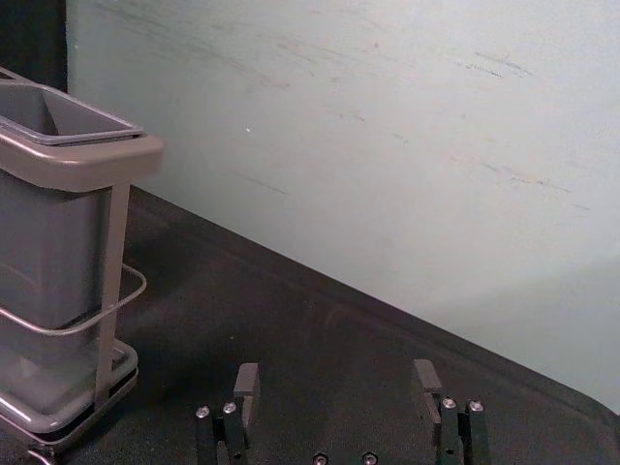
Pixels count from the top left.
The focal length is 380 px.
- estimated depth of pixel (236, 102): 69.9 centimeters
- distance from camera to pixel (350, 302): 39.8 centimeters
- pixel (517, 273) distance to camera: 64.7 centimeters
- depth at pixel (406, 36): 57.8 centimeters
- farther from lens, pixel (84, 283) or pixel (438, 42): pixel (438, 42)
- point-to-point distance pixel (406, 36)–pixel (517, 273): 43.0 centimeters
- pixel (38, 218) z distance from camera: 14.9 centimeters
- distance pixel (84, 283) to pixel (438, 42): 58.0 centimeters
